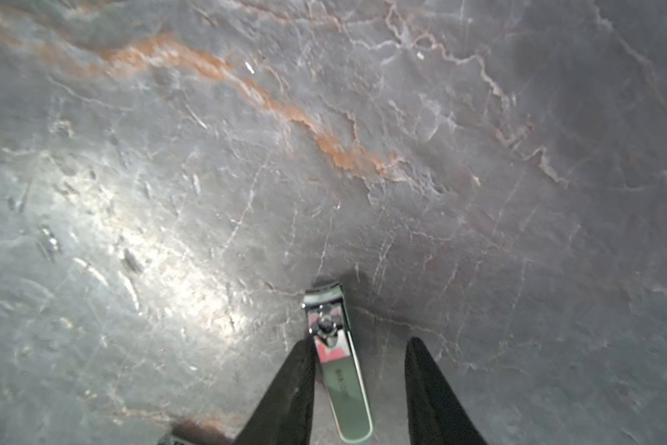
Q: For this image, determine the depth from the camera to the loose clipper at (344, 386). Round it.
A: Roughly 10 cm.
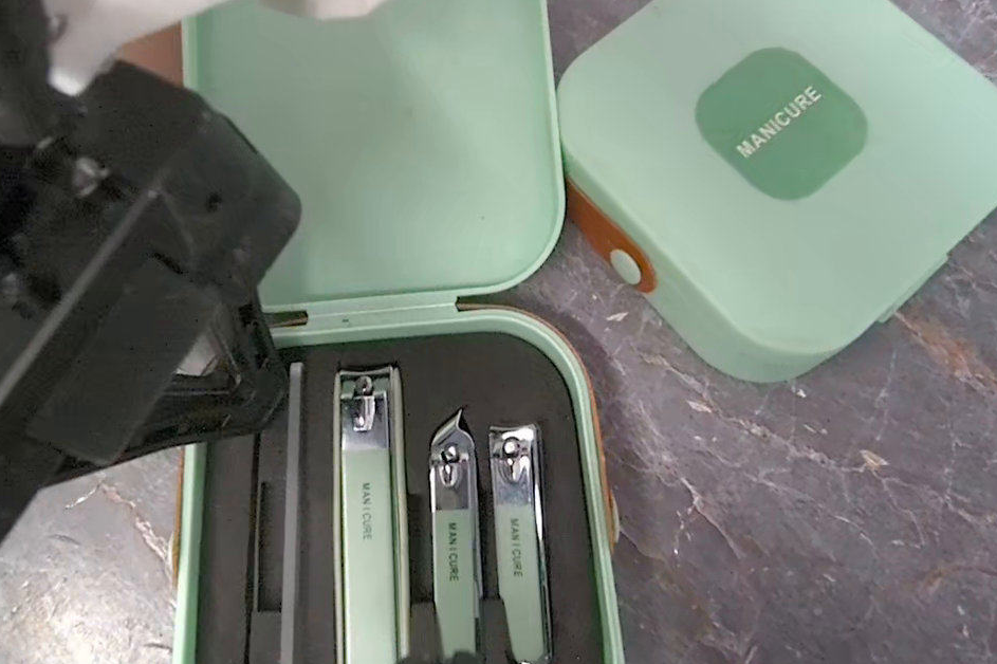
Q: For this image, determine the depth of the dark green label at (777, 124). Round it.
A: Roughly 20 cm.
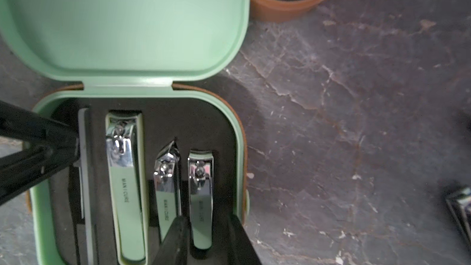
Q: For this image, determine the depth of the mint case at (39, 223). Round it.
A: Roughly 11 cm.
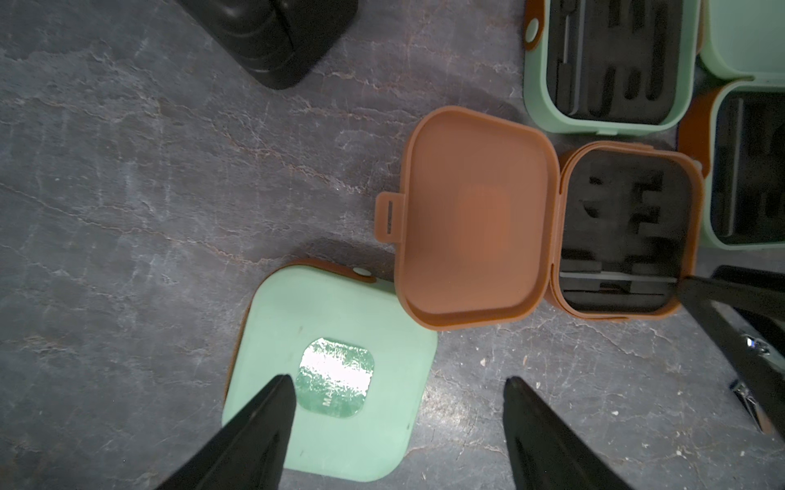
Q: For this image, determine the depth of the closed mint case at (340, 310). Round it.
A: Roughly 15 cm.
